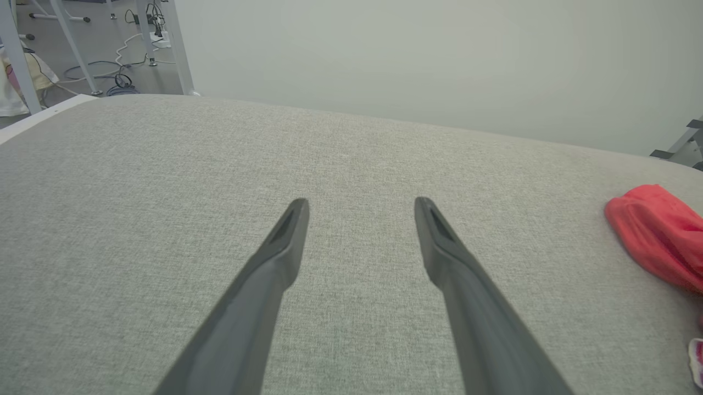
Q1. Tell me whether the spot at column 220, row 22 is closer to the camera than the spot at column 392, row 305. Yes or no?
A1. No

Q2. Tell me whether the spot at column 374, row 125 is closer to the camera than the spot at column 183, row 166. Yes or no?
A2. No

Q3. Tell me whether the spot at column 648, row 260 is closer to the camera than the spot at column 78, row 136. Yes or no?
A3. Yes

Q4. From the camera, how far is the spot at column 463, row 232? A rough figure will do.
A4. 0.22 metres

